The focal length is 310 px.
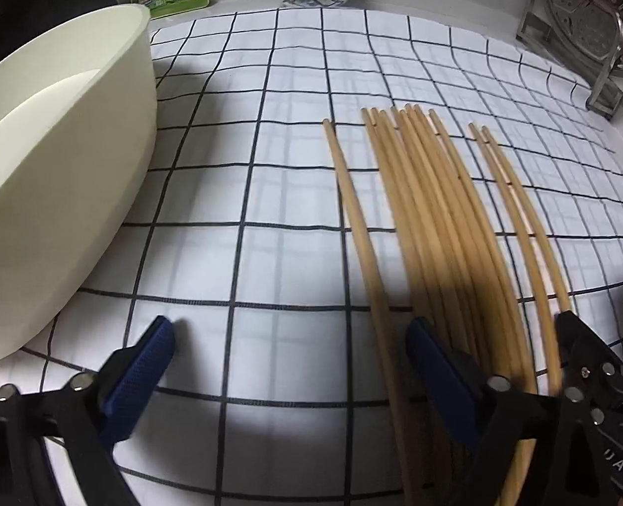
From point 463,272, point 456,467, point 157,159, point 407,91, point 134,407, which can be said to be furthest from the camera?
point 407,91

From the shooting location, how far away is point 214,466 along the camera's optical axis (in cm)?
8.9

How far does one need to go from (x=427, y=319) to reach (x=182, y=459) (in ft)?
0.38

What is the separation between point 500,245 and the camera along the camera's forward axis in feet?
0.47

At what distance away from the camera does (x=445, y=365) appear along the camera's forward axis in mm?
83

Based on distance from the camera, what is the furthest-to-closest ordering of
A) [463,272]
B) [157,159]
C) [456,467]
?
[157,159] > [463,272] > [456,467]

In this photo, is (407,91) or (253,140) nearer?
(253,140)

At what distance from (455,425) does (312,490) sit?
58 millimetres

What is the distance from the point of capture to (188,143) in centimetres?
16.7

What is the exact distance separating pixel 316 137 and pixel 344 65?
0.10 metres

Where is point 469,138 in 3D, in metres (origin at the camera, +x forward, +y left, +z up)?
(0.184, -0.114, 0.079)

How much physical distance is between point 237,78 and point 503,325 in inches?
9.41

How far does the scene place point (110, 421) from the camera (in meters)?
0.06

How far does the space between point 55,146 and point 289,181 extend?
11.3 cm

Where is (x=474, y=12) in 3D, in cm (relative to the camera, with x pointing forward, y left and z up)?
(33.6, -28.6, 39.6)

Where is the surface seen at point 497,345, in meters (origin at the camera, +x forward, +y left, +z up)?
(0.114, -0.083, -0.042)

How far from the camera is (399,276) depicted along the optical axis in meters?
0.13

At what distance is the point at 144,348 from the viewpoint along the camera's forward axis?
3.27 inches

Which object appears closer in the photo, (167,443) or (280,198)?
(167,443)

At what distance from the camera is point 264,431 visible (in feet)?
0.32

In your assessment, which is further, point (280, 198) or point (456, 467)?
point (280, 198)

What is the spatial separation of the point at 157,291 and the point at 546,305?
7.61 inches

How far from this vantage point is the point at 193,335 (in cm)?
11.4
